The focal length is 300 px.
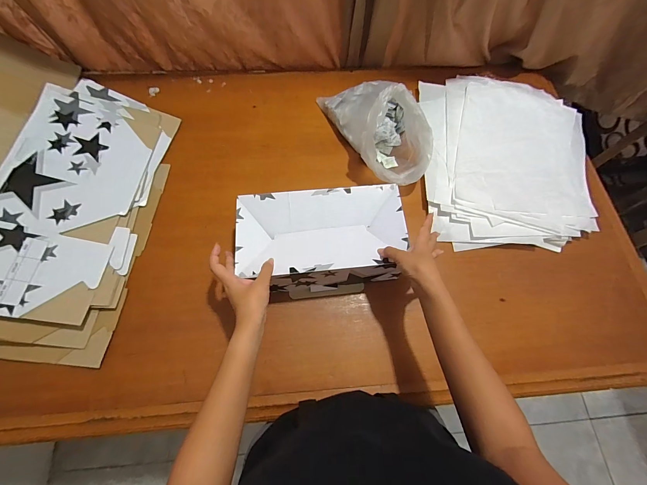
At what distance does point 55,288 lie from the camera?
19.18 inches

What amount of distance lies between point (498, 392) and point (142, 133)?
0.755m

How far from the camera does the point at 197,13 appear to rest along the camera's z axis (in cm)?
58.8

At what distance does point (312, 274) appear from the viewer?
0.465 metres

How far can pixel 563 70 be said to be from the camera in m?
0.728

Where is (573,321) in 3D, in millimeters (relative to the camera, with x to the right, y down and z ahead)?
(446, 141, 529)

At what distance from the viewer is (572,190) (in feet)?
2.012

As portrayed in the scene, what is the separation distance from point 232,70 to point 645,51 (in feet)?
3.177

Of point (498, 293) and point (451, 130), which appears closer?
point (498, 293)

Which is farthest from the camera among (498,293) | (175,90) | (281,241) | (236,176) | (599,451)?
(599,451)

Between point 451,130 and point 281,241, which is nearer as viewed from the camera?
point 281,241

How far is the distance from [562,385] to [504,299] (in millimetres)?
158

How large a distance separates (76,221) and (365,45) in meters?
0.714

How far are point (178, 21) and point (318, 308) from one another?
638mm

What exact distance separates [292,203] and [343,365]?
28.9cm

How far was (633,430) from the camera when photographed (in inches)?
43.09

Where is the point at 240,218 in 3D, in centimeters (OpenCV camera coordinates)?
(-13.6, -4.0, 49.0)

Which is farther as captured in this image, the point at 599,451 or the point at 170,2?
the point at 599,451

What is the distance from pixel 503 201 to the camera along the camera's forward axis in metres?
0.589

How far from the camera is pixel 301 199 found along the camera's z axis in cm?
51.0

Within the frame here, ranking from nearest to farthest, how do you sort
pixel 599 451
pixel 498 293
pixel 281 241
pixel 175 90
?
pixel 281 241
pixel 498 293
pixel 175 90
pixel 599 451

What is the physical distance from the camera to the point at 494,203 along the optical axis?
584 mm

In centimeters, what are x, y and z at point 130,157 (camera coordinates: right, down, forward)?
(-38.8, -17.1, 59.5)
